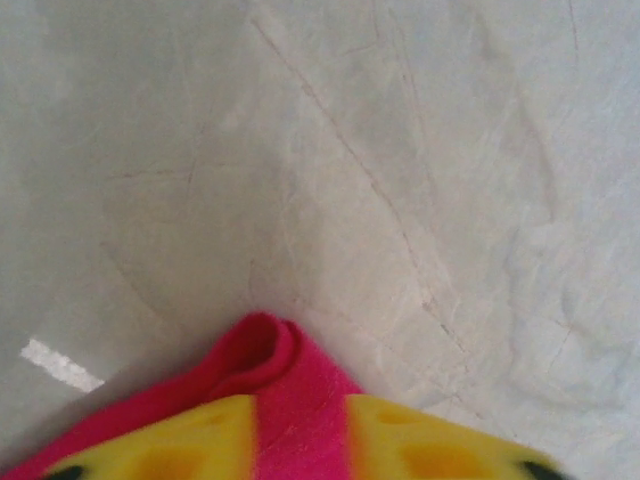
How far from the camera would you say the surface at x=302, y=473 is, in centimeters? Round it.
11
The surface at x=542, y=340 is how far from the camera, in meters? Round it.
0.13
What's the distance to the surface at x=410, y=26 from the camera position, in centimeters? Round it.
8
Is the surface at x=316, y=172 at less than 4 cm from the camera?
Nope
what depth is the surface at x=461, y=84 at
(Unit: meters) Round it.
0.09
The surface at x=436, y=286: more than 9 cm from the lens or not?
Yep
